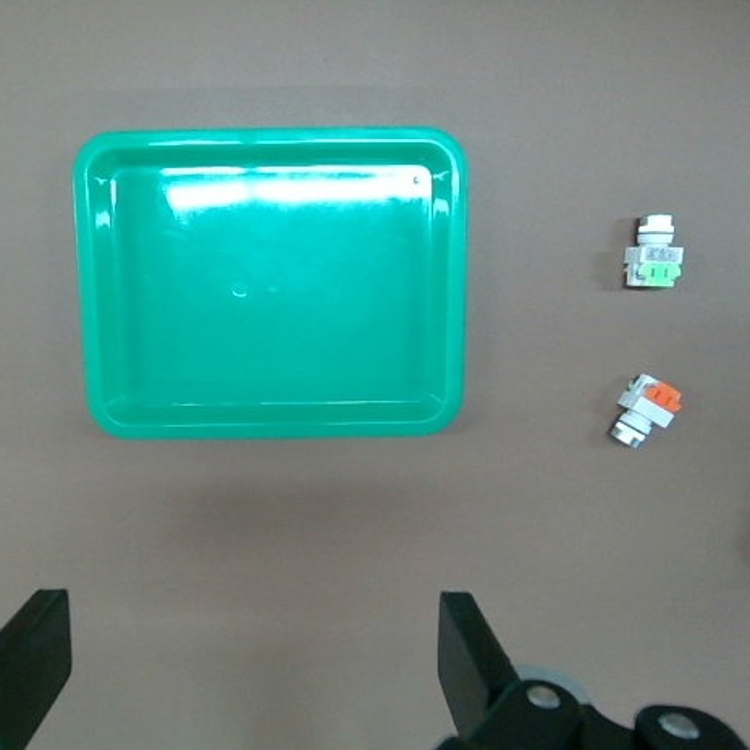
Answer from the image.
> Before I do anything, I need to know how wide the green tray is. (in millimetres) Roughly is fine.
About 330mm, judging by the image.
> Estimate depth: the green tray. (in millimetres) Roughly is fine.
564mm or so.
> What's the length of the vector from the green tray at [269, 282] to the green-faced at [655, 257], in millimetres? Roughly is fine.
approx 336mm
